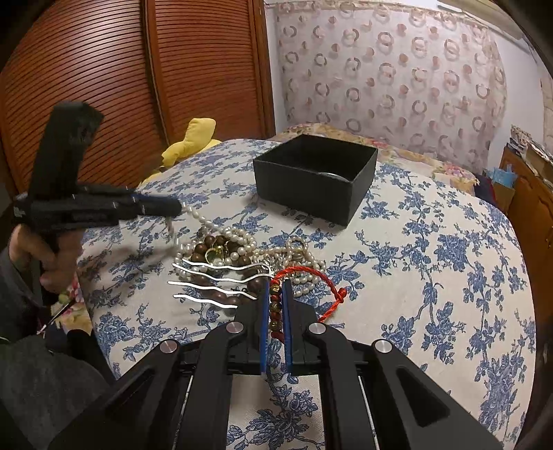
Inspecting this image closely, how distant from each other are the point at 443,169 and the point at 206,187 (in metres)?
1.288

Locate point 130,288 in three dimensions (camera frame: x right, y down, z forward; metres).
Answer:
(-0.157, 0.060, 0.186)

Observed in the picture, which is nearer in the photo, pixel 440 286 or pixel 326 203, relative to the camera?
pixel 440 286

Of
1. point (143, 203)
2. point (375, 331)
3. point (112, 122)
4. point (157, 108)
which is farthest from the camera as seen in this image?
point (157, 108)

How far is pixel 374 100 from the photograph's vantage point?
1.549m

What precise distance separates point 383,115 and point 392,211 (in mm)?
1933

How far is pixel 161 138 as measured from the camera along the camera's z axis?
0.802 metres

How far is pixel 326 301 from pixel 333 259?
4.8 centimetres

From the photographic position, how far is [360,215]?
244mm

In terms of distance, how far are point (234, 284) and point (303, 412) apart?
124 millimetres

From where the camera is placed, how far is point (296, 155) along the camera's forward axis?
326mm

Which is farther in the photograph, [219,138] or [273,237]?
[219,138]

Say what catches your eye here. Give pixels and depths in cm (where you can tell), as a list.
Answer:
- red bracelet [304, 273]
- box [313, 180]: 21.8 cm

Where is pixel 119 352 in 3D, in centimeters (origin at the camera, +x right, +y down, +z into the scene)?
(-14.0, 10.7, 13.0)

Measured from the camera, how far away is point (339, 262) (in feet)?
0.640

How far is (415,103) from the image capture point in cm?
133.3

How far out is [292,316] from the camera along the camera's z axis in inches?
3.16

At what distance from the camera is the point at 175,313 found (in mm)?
166
